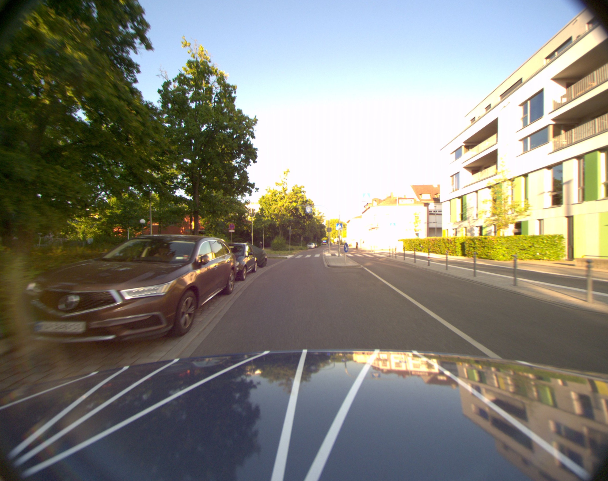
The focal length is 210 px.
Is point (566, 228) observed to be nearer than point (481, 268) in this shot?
No

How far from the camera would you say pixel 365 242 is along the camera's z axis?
5572cm

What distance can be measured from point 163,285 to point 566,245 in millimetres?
22633

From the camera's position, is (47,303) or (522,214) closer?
(47,303)

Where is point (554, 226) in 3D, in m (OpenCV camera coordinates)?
(17.44, -1.18, 14.96)

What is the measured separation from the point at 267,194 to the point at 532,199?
116 feet

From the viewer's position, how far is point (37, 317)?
2.66 meters

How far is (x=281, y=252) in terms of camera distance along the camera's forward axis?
2887 centimetres

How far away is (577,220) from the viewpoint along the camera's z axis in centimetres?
1356

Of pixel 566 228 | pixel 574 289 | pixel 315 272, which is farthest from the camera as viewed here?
pixel 566 228

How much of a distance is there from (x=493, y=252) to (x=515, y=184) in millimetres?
7645

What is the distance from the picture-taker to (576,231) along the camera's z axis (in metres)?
13.6

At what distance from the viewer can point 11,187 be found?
4283 millimetres

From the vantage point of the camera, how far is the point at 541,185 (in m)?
15.8

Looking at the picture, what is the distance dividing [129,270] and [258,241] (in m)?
52.0

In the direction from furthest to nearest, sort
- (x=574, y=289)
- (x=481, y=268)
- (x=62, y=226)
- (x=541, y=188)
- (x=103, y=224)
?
(x=103, y=224)
(x=541, y=188)
(x=481, y=268)
(x=574, y=289)
(x=62, y=226)

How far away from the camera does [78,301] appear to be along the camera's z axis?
256 centimetres

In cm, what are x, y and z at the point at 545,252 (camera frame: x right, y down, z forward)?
(1566, 64, 1391)

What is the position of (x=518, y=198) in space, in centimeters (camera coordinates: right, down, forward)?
(1763, -364, 1765)

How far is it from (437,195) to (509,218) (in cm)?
3908

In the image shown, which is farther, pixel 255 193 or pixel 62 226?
pixel 255 193

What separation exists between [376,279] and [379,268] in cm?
397

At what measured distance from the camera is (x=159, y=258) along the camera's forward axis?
4.79 meters
